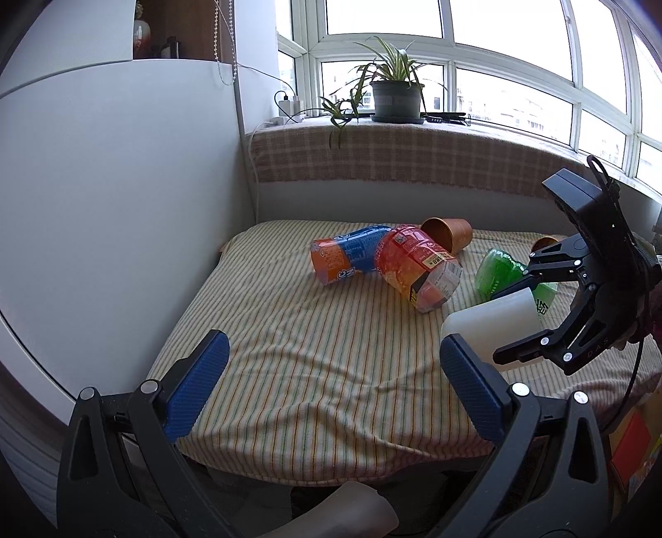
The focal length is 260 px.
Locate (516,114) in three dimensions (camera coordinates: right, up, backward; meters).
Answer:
(1.011, 0.816, -0.946)

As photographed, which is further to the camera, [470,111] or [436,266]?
[470,111]

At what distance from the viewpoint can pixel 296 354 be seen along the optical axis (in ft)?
0.866

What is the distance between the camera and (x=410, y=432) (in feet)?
0.597

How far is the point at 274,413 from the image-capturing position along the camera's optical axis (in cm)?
20.6

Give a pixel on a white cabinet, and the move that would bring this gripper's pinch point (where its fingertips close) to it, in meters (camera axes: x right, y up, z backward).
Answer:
(124, 186), offset (-0.295, 0.142, -0.131)

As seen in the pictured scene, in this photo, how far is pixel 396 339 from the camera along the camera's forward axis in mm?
277

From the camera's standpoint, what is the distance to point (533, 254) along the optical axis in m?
0.213

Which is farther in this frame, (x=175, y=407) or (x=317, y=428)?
(x=317, y=428)

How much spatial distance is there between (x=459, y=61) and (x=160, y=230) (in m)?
1.403

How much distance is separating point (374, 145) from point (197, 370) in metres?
0.560

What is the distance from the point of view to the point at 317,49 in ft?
3.033

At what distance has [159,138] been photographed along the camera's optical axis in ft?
1.007

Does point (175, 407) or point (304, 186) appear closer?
point (175, 407)

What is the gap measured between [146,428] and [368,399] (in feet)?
0.705

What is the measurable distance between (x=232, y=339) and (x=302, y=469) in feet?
0.573

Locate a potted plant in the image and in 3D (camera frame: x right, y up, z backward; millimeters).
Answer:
(393,95), at (154, 419, -530)

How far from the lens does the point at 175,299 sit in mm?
387

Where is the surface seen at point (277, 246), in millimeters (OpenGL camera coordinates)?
(-101, 29, -461)
